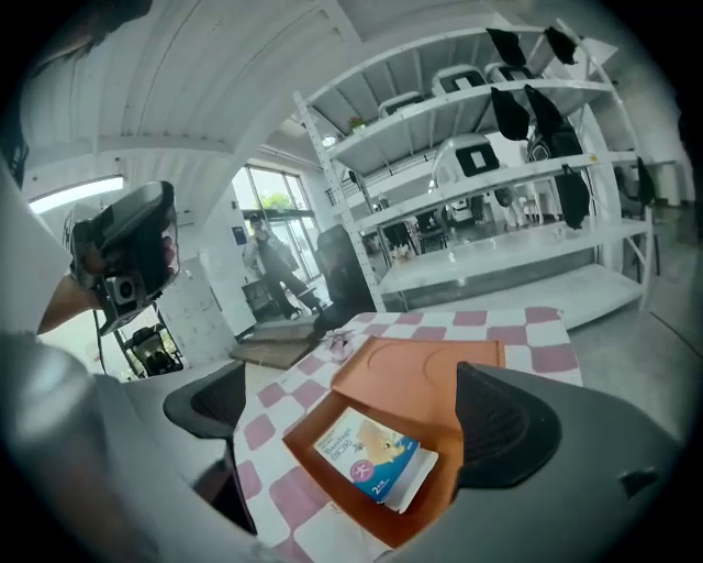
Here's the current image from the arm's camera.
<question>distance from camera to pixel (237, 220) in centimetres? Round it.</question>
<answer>approximately 289 cm</answer>
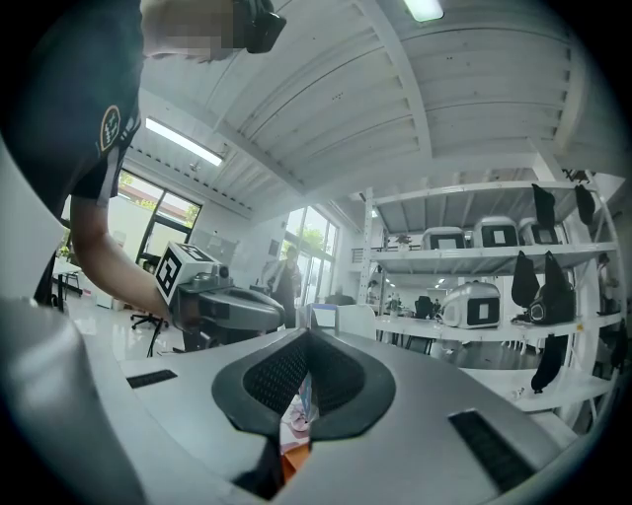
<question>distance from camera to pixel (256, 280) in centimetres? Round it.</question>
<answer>approximately 311 cm</answer>
